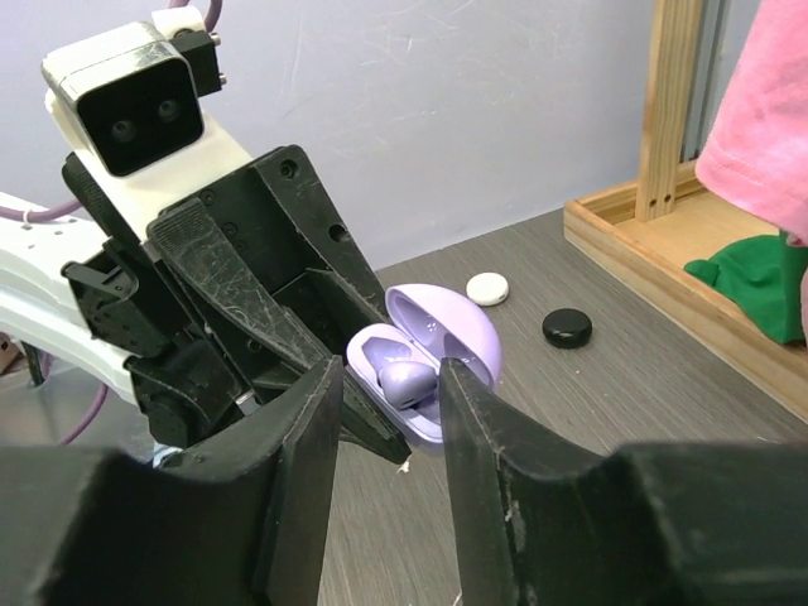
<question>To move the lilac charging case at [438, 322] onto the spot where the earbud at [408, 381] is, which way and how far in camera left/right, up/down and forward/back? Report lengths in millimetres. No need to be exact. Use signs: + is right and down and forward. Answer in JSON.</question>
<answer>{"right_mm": -9, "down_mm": 17, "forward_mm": -2}</answer>
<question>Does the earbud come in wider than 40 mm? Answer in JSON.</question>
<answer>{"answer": false}</answer>
